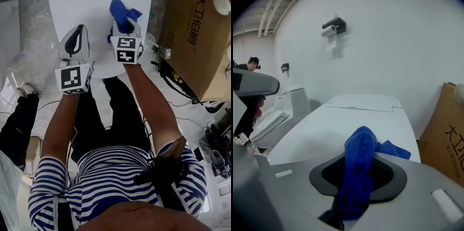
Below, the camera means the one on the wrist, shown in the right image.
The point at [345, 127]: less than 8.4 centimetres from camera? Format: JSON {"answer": false}
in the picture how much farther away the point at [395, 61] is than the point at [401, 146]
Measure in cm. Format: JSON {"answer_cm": 19.5}
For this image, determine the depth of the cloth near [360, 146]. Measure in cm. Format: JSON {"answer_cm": 8.5}
